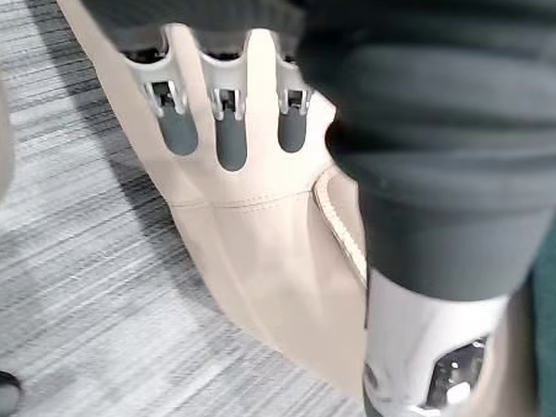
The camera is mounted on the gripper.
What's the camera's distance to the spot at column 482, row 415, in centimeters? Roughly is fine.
24 centimeters
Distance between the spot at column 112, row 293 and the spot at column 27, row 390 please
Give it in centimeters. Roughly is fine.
16 centimeters
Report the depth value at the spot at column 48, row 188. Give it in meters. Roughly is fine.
0.54 meters
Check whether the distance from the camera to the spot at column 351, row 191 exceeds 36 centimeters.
no
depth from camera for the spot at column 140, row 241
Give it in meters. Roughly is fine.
0.60 meters
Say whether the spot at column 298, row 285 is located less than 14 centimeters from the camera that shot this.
no
